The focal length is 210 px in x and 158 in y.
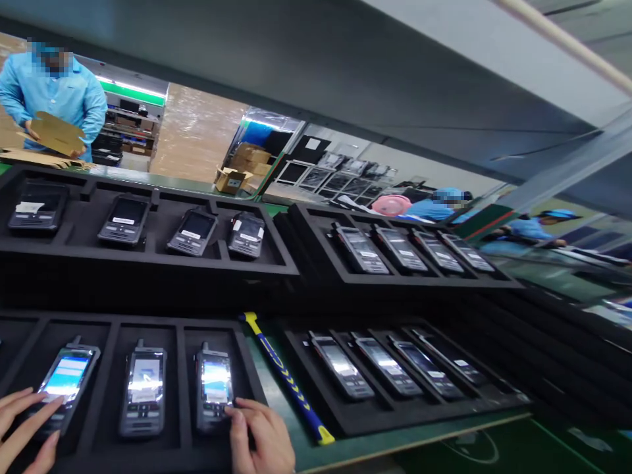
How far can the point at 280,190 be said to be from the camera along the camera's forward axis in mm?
1651

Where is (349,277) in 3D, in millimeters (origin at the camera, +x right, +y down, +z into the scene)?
(44, 82, 413)

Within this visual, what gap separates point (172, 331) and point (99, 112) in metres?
1.582

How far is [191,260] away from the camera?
10.24 inches

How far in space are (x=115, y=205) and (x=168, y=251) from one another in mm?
129

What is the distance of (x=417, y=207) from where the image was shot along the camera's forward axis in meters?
3.589

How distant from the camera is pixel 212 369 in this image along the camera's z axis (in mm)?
314

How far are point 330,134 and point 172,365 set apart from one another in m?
6.706

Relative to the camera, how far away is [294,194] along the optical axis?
1736 mm

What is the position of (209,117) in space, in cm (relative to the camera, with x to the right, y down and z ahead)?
(-125.5, -224.4, 266.8)

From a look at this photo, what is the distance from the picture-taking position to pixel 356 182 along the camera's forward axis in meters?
5.544

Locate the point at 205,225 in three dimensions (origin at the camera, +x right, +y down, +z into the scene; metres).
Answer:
(-0.157, -0.024, 0.322)

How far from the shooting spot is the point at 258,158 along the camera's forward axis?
3.620m

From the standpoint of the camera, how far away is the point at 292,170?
14.230 feet

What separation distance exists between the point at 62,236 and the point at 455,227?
905 mm

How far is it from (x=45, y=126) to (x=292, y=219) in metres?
1.454

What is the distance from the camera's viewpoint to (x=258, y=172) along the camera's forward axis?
3.628 meters
